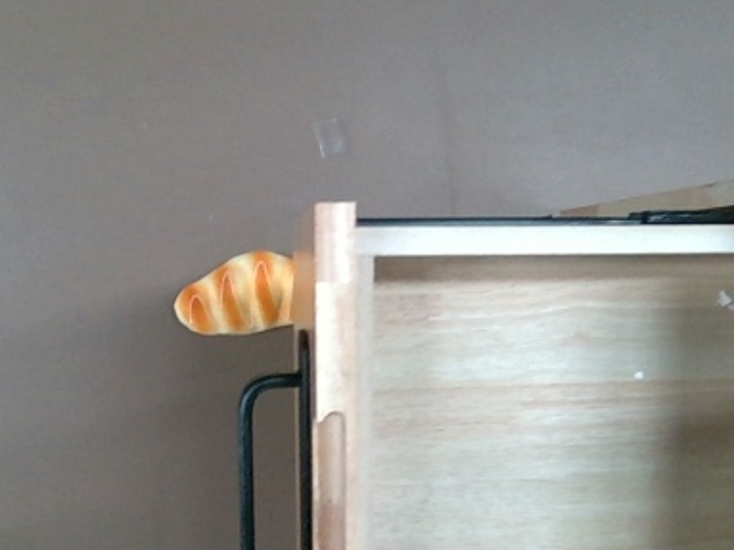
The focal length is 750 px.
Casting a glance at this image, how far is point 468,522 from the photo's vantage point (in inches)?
16.66

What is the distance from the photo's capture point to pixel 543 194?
25.77 inches

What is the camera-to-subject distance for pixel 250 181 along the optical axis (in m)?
0.611

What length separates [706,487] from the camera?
44.9 cm

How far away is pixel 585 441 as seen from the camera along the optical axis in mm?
436

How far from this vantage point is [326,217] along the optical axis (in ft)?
1.009

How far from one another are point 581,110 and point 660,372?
291mm

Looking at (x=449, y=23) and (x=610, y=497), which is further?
(x=449, y=23)

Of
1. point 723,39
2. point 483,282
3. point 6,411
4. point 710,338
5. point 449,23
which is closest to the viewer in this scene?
point 483,282

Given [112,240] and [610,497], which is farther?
[112,240]

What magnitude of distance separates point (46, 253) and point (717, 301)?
479 mm

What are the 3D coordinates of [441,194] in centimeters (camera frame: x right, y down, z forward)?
(6.0, -6.6, 63.9)

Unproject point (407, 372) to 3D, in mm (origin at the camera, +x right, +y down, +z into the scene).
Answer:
(21, 55, 413)

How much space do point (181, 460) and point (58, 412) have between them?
109 millimetres

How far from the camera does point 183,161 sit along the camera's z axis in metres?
0.601

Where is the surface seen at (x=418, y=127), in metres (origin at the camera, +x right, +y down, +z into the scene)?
(0.041, -0.121, 0.635)

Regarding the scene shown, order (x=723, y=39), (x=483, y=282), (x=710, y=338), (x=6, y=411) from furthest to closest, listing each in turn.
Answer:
(x=723, y=39)
(x=6, y=411)
(x=710, y=338)
(x=483, y=282)

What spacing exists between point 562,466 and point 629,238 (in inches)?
5.59

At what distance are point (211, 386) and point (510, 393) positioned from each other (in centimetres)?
27.9

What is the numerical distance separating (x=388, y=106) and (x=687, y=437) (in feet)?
1.123

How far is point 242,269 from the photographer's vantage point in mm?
579

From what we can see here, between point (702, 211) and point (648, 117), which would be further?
point (648, 117)

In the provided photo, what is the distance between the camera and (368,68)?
0.627 m
